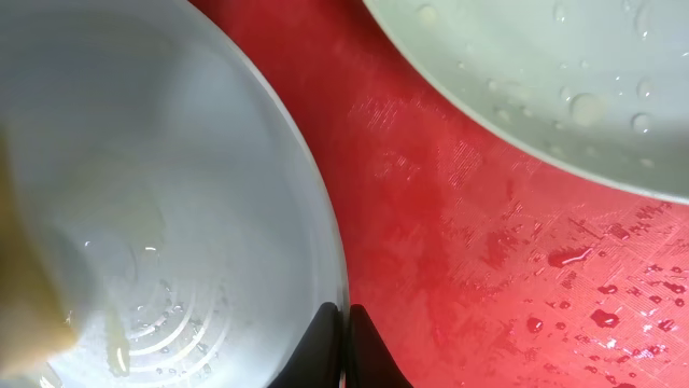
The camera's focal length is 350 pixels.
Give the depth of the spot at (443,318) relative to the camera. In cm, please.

10.8cm

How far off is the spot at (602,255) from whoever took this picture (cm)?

9.5cm

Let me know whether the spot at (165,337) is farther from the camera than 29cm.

no

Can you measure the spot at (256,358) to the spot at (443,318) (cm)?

6.5cm

